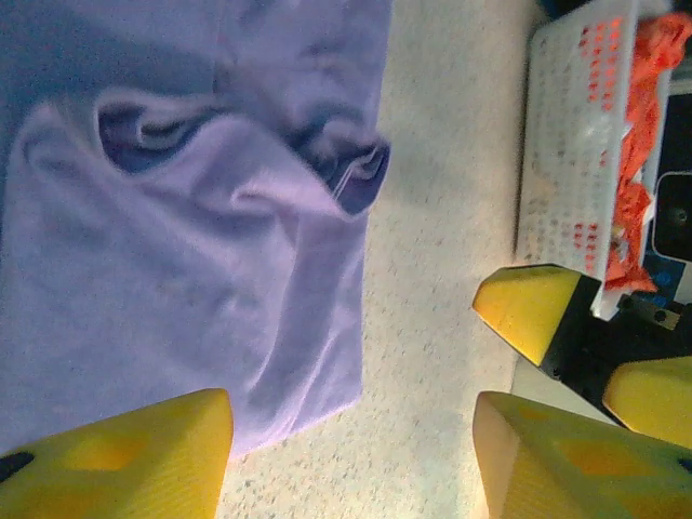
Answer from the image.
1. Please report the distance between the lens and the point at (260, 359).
20.7cm or so.
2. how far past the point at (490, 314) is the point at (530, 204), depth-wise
It's 25.4cm farther away.
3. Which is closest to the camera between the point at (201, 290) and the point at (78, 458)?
Going with the point at (78, 458).
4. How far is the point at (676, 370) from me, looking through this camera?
Close to 12.9cm.
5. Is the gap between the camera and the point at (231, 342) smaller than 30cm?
Yep
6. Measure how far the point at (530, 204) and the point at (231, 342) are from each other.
Close to 40.1cm.
